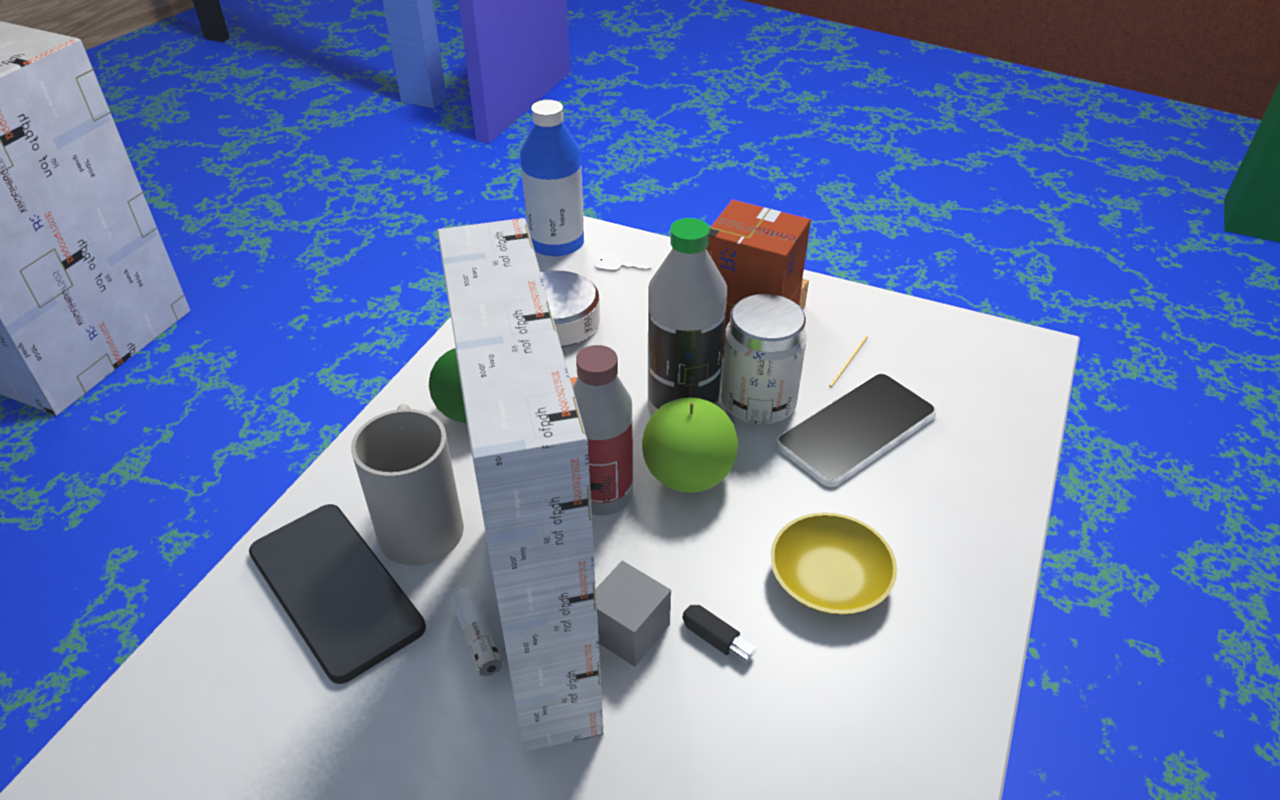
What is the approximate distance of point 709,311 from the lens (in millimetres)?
753

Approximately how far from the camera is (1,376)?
1834 millimetres

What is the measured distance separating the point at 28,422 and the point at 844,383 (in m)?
1.66

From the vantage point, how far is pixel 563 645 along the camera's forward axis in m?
0.55

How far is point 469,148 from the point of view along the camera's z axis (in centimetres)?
261.4

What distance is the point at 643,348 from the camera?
91.6 cm

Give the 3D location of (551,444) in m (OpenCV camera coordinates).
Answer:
(-0.040, 0.020, 0.438)

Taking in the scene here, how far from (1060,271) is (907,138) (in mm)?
667

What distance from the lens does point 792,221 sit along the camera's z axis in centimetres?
84.0

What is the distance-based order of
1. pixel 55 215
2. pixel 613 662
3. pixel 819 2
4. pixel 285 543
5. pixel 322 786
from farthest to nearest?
pixel 819 2 → pixel 55 215 → pixel 285 543 → pixel 613 662 → pixel 322 786

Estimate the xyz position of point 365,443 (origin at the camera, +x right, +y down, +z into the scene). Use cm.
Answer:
(-20.0, 3.2, 70.1)

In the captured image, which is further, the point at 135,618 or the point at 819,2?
the point at 819,2

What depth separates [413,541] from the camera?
2.328 feet

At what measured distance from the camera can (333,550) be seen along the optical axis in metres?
0.73

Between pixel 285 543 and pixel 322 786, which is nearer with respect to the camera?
pixel 322 786

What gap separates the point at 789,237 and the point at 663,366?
0.16 metres

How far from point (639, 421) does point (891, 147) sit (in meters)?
2.02
